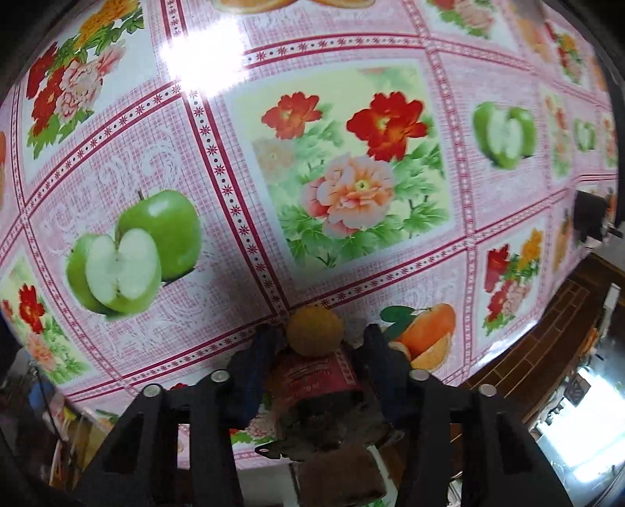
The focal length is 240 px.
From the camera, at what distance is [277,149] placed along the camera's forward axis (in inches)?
3.53

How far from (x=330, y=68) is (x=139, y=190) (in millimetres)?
98

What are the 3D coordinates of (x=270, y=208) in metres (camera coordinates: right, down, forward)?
(-0.021, -0.026, 0.099)

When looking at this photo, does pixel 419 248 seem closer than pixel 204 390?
No

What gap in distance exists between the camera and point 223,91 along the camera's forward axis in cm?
7.3

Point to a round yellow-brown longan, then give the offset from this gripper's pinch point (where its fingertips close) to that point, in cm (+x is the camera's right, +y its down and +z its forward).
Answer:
(315,330), offset (-0.3, -0.8, -2.0)

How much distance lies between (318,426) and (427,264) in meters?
0.104

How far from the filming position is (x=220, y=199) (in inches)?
3.62

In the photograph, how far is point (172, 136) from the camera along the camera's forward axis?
0.075m

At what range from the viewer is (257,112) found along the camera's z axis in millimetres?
81

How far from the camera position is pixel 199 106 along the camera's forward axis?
0.073 metres

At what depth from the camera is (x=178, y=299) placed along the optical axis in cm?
10.3

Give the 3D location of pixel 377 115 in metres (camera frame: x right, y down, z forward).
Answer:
(0.027, -0.070, 0.092)

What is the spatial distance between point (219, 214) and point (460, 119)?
0.136 meters

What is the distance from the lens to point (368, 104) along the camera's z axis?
89 mm

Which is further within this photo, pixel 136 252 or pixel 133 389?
pixel 133 389

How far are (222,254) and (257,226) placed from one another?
21 mm
